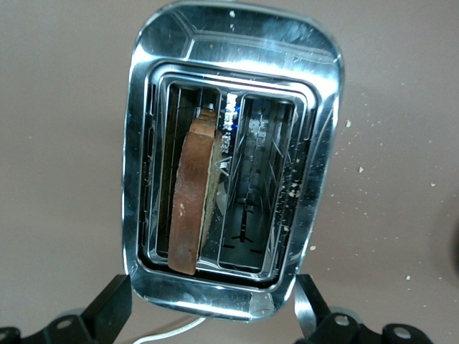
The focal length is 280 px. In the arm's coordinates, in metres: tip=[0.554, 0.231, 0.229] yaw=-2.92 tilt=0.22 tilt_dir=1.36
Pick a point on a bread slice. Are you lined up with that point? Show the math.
Bread slice: pixel (196, 182)
Where the gripper would land: (225, 232)
Error right in the picture ≈ -0.011 m
Error up in the picture ≈ 0.055 m
Picture right, in the arm's axes = (cos(yaw), sin(yaw)) = (cos(-2.92), sin(-2.92)) = (-0.976, -0.220)
Picture up, in the arm's axes = (-sin(yaw), cos(yaw)) = (0.220, -0.976)
Move = error right × picture right + error up × picture up = -0.011 × (-0.976, -0.220) + 0.055 × (0.220, -0.976) = (0.023, -0.051) m
Goal = tip + move = (0.554, 0.231) + (0.023, -0.051) = (0.577, 0.180) m
Length of the move = √(0.023² + (-0.051)²) = 0.056 m
Lined up (within 0.02 m)? 0.056 ≥ 0.02, so no
